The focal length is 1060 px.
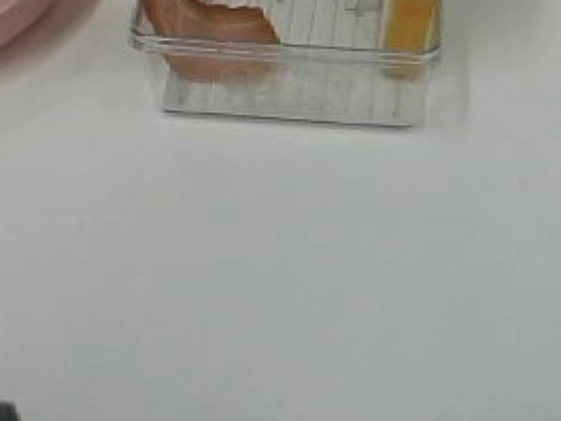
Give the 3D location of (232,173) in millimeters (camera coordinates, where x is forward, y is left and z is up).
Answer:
(460, 21, 16)

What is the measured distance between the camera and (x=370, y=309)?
16.28 inches

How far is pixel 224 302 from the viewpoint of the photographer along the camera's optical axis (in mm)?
418

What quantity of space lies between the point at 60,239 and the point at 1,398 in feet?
0.242

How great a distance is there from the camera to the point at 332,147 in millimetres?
467

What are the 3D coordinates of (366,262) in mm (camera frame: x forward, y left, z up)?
(428, -35, -21)

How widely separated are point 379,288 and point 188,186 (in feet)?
0.316

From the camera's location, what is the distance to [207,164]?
0.464 m

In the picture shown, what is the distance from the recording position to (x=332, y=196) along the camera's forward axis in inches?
17.70

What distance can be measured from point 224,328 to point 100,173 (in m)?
0.098

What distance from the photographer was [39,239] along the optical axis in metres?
0.442

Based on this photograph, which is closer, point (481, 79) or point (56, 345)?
point (56, 345)

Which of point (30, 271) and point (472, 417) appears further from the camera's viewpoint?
point (30, 271)

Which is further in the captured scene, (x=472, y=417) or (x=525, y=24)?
(x=525, y=24)

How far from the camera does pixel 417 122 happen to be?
472 millimetres

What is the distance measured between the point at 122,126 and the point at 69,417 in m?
0.144

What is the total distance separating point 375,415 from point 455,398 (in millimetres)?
30

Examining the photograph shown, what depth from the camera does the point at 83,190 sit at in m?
0.457

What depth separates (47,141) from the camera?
47.6 cm

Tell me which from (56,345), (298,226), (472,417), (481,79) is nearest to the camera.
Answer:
(472,417)

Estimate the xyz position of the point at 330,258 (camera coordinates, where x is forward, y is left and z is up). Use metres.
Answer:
(0.430, -0.020, -0.019)

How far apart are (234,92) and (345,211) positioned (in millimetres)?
75

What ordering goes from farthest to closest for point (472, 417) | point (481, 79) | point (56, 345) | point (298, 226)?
point (481, 79) → point (298, 226) → point (56, 345) → point (472, 417)
